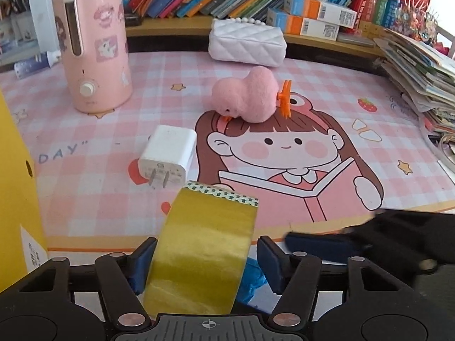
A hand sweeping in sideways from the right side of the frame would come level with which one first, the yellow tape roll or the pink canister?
the yellow tape roll
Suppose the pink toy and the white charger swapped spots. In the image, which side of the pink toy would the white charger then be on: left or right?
right
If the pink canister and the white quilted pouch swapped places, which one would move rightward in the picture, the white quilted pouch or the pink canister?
the pink canister
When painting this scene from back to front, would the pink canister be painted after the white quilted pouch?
yes
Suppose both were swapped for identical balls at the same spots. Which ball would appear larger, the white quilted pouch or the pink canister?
the pink canister
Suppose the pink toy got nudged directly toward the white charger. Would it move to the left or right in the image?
left
